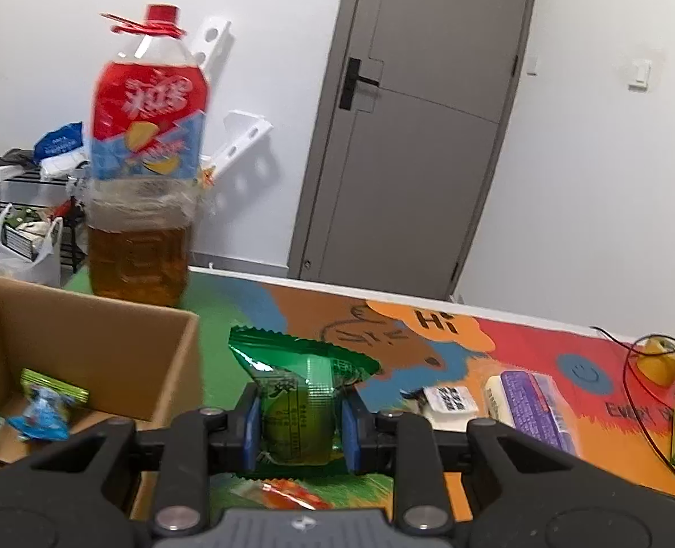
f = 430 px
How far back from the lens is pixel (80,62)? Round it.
About 147 centimetres.
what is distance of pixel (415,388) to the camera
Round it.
That's 38 centimetres.
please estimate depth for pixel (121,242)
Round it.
Pixel (121,242) sits about 35 centimetres away.
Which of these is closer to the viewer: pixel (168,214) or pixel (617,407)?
Pixel (168,214) is nearer the lens.
